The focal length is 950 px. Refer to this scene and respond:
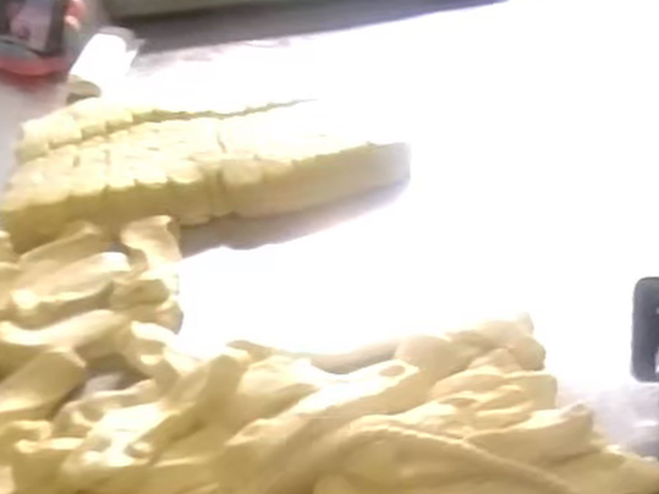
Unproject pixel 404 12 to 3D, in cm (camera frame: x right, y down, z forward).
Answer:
(10.9, -33.3, 134.8)

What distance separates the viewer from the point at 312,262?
34.21 inches

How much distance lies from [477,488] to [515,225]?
1.165 ft

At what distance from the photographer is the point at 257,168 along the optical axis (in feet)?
2.888

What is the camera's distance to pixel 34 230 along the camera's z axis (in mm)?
851

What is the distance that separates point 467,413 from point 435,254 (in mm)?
283

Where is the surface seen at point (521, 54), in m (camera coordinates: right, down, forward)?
(0.250, -0.250, 1.204)

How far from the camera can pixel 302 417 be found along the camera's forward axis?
22.66 inches

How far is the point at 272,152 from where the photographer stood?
88.9 cm

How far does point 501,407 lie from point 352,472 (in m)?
0.107

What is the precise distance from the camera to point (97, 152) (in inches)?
35.74

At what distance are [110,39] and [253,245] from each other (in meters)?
0.441

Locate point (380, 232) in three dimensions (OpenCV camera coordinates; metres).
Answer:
(0.050, -0.013, 0.880)

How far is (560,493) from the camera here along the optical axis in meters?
0.559

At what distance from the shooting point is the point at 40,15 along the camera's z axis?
1.149m

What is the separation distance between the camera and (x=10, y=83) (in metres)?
1.155
